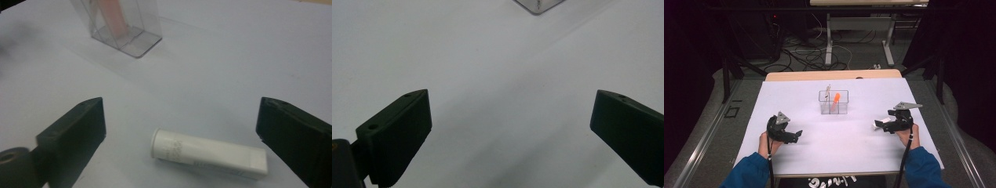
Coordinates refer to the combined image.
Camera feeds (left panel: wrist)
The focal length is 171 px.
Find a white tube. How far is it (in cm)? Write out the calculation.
Location: (209, 153)
Edge pixels: (152, 143), (267, 165)
Apparent size = √((267 - 152)² + (165 - 143)²) = 117 px
Real size ≈ 8.6 cm
Depth = focal length × real size / apparent size = 171 × 8.6 / 117 = 12.6 cm
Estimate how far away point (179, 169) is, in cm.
14.8
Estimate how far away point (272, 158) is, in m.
0.141
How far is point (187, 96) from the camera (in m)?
0.193
